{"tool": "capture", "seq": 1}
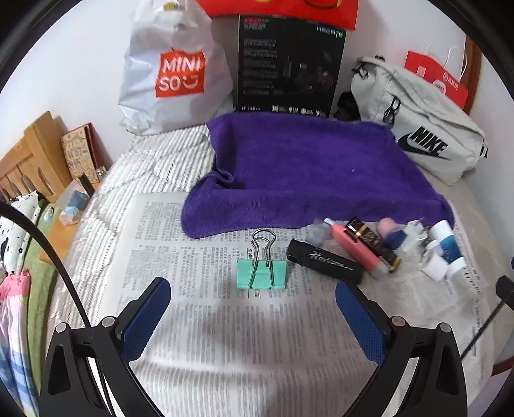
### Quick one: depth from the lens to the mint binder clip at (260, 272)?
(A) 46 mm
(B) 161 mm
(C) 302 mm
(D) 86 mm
B

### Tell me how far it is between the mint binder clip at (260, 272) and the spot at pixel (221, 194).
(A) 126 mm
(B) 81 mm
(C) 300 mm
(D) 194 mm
B

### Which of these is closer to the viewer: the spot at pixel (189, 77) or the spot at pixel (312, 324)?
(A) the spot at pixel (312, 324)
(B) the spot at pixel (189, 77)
A

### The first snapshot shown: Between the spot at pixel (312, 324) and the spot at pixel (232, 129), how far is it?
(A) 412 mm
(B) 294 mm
B

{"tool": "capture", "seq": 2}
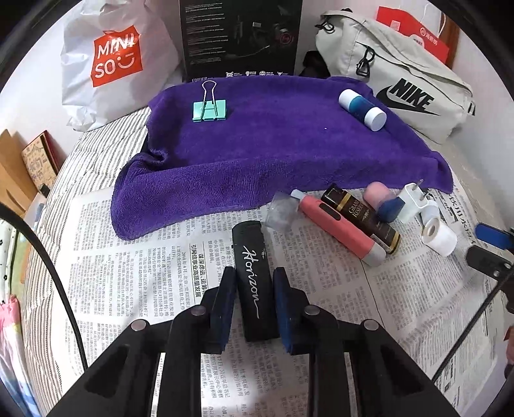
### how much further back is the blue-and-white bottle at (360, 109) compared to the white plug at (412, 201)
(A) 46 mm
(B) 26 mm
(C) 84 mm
C

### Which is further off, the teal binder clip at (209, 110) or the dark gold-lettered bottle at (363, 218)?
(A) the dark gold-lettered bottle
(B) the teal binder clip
B

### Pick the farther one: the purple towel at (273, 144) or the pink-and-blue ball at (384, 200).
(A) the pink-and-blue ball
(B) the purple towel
B

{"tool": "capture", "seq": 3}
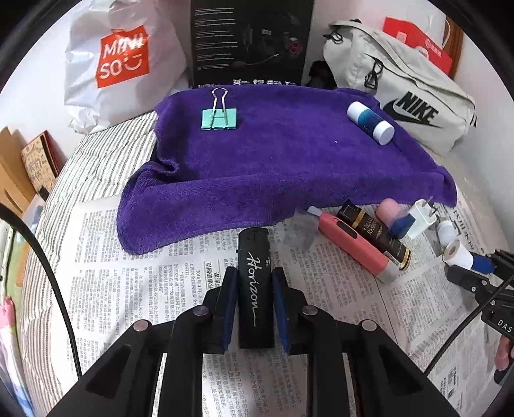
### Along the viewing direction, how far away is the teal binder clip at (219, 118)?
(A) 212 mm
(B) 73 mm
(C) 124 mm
A

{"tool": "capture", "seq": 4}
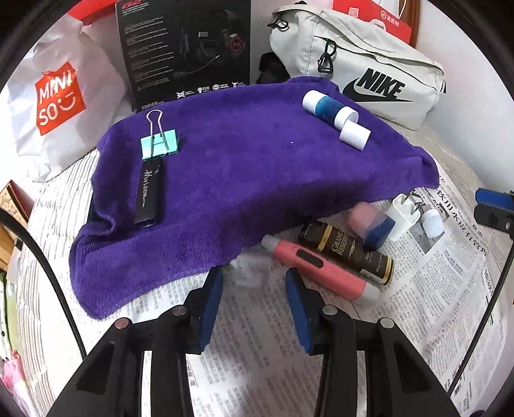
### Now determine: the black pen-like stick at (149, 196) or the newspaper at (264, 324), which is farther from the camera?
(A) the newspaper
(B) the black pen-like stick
B

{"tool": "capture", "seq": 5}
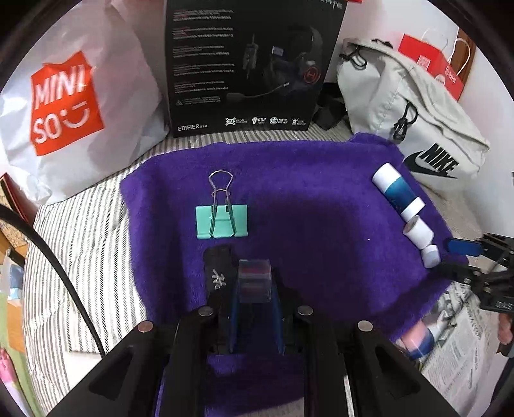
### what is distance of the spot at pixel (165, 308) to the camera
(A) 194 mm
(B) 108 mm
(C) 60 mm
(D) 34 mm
B

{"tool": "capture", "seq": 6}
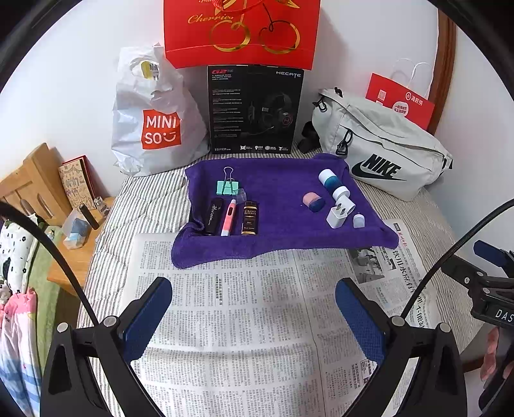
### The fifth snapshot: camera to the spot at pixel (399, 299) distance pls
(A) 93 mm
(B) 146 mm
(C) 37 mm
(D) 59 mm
B

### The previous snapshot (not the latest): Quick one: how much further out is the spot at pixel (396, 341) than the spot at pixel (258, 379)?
21 mm

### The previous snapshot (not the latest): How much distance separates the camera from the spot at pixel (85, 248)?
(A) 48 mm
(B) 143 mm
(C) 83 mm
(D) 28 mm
B

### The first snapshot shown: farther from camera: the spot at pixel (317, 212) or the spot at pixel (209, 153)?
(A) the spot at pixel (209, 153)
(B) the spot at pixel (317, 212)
A

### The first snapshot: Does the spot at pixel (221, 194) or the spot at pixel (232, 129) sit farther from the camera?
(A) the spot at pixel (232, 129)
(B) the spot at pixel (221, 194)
A

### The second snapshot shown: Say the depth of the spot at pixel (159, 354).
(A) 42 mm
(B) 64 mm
B

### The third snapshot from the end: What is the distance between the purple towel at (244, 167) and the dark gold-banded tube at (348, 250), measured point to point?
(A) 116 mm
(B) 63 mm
A

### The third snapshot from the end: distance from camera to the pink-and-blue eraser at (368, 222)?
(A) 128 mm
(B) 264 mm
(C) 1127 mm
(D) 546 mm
A

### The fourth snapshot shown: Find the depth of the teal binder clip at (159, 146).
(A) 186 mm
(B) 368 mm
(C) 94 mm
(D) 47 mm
A

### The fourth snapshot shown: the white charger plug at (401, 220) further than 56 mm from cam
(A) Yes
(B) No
A

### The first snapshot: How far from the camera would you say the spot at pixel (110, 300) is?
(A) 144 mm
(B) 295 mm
A

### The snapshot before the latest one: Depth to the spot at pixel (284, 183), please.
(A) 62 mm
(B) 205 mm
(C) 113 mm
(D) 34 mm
B

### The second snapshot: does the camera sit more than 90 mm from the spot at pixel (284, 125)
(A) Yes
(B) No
A

